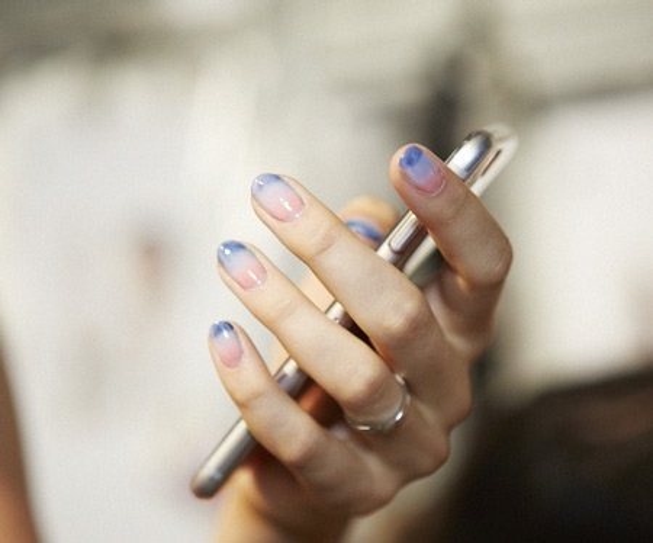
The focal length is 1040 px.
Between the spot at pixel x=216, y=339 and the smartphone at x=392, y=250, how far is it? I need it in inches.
They're about 2.2 inches apart.
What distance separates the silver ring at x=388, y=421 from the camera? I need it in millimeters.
I'd say 302 millimeters.
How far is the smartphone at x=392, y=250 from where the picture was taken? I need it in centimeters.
It's roughly 29.6 centimeters from the lens.
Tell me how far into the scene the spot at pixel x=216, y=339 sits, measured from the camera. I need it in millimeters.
Somewhere near 296 millimeters.
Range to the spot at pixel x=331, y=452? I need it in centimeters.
The spot at pixel x=331, y=452 sits about 30.8 centimeters away.
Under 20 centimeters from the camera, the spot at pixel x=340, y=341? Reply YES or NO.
NO.
